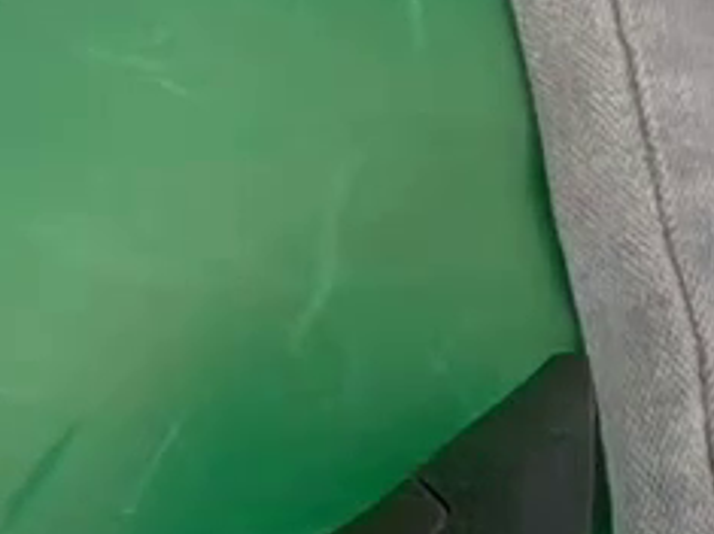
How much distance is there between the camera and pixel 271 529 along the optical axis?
12.3 centimetres

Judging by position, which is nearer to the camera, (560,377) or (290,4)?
(560,377)

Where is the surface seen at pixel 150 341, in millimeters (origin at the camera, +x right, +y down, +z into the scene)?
(-23, 9, 124)

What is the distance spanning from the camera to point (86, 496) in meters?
0.121

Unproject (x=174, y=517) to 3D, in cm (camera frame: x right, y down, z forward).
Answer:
(-2.0, 2.9, 12.2)

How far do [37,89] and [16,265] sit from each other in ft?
0.069

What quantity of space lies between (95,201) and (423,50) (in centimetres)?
4.5

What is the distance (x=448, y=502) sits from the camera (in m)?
0.071

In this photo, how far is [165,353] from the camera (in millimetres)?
124

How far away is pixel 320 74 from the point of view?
0.131 meters

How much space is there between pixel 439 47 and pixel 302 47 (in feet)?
0.059

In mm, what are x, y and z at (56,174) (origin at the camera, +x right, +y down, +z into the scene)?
(-34, -11, 126)

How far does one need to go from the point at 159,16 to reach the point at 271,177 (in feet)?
0.080

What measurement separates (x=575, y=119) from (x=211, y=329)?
0.174ft

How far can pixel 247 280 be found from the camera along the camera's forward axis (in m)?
0.126

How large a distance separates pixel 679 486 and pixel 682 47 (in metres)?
0.059

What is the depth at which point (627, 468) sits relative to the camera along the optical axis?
0.386 ft

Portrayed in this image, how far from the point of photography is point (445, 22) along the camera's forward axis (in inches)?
5.27

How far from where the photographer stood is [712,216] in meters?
0.123
